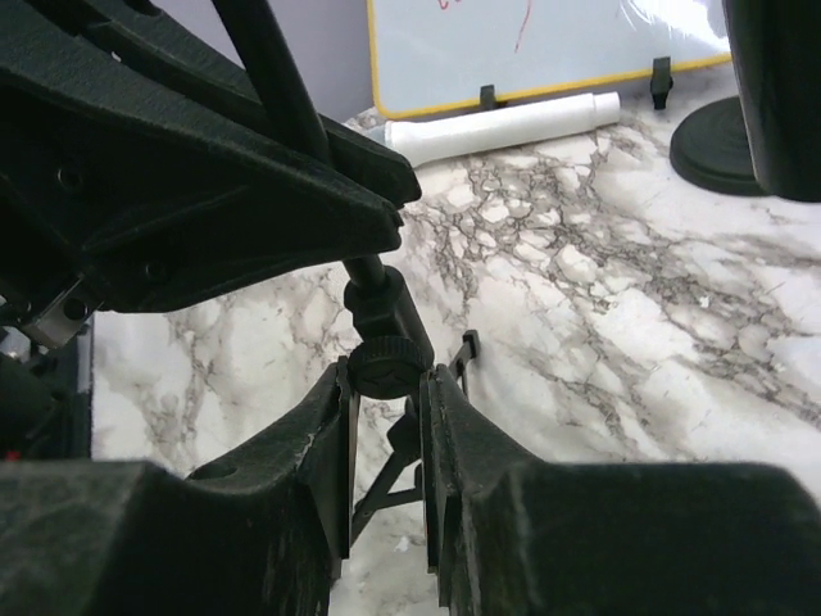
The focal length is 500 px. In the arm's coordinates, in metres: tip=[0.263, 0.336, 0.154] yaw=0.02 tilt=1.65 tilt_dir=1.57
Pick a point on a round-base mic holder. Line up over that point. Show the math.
Round-base mic holder: at (711, 157)
Where the gripper would land: (394, 377)
Offset right in the picture ≈ 0.195 m
Offset up in the picture ≈ 0.238 m
Picture right, in the arm's axes = (cos(yaw), sin(yaw)) = (cos(0.02), sin(0.02)) = (1.000, 0.020)
Picture up, in the arm's axes = (-sin(yaw), cos(yaw)) = (-0.020, 1.000)
Move = offset right × picture right + offset up × picture up = 0.195 × (1.000, 0.020) + 0.238 × (-0.020, 1.000) = (0.190, 0.242) m
New position = tip + move = (0.263, 0.336) + (0.190, 0.242) = (0.453, 0.578) m
Length of the move = √(0.190² + 0.242²) = 0.308 m
Lined up already (within 0.02 m)? 0.308 ≥ 0.02, so no
